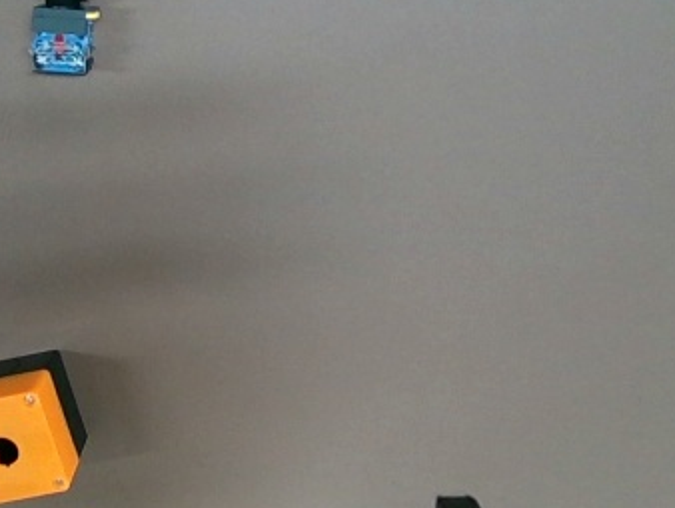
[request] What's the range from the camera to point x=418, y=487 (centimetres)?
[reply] About 61.4 cm.
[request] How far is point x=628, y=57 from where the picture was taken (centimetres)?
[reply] About 52.0 cm.
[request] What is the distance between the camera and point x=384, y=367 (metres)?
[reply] I'd say 0.577 m.
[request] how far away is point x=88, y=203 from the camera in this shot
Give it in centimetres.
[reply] It's about 51.5 cm away.
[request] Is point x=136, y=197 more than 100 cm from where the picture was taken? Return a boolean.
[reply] False
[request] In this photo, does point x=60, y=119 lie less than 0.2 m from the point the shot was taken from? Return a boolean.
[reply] False
